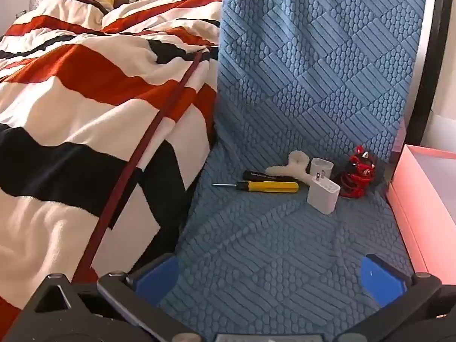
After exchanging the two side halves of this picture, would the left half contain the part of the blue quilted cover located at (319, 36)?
Yes
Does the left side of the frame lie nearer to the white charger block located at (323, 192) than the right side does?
No
